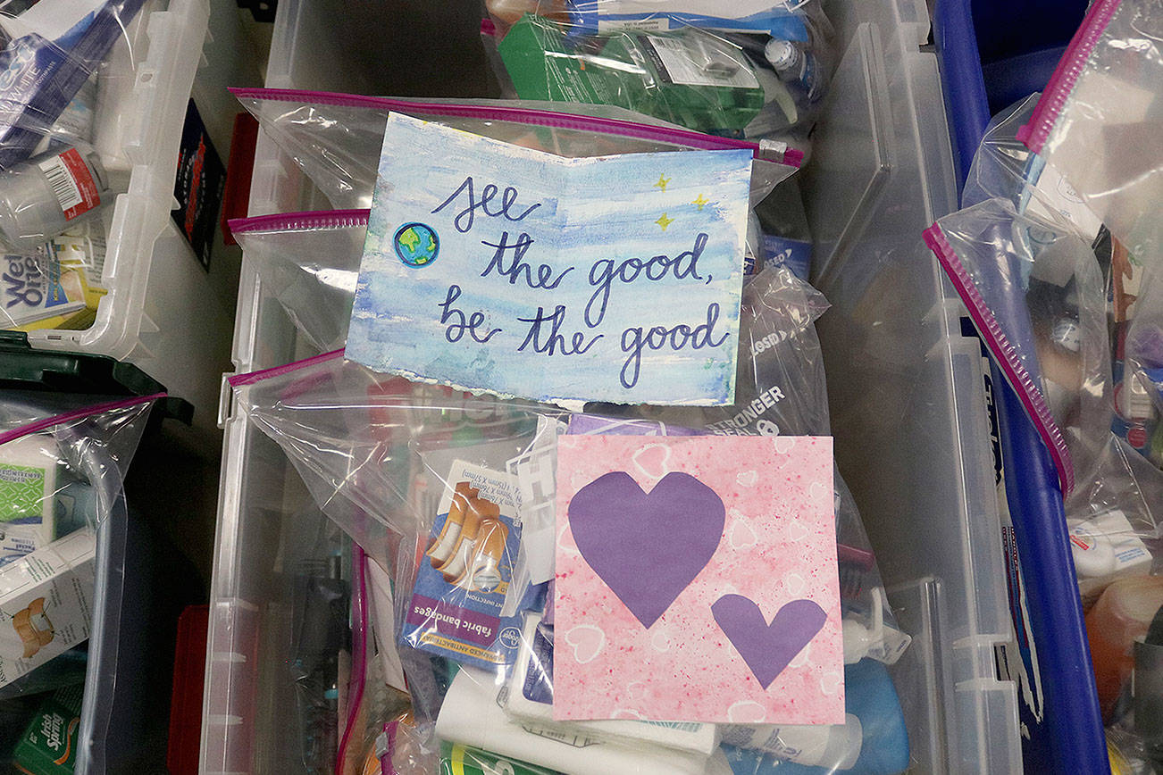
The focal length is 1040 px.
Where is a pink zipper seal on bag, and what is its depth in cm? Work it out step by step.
Location: (523, 116)
Endpoints: (235, 88), (803, 154)
Size in pixels = √((803 - 235)² + (154 - 88)²) = 572 px
Physical size ≈ 27.7 cm
Distance = focal length · physical size / size in pixels = 1040 · 27.7 / 572 = 50.4 cm
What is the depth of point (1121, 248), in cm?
46.5
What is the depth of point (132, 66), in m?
0.560
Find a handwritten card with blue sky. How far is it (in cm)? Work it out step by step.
Location: (553, 270)
Endpoints: (364, 254), (741, 288)
Size in pixels = √((741 - 364)² + (288 - 254)²) = 379 px
Physical size ≈ 17.5 cm
Distance = focal length · physical size / size in pixels = 1040 · 17.5 / 379 = 48.0 cm
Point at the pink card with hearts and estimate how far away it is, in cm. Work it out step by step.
Location: (697, 580)
Endpoints: (578, 436), (813, 721)
Size in pixels = √((813 - 578)² + (721 - 436)²) = 369 px
Physical size ≈ 15.4 cm
Distance = focal length · physical size / size in pixels = 1040 · 15.4 / 369 = 43.4 cm
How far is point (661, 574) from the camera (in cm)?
43.5
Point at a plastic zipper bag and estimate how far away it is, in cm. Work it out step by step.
Location: (559, 130)
Endpoints: (262, 126), (797, 154)
Size in pixels = √((797 - 262)² + (154 - 126)²) = 536 px
Physical size ≈ 26.7 cm
Distance = focal length · physical size / size in pixels = 1040 · 26.7 / 536 = 51.8 cm
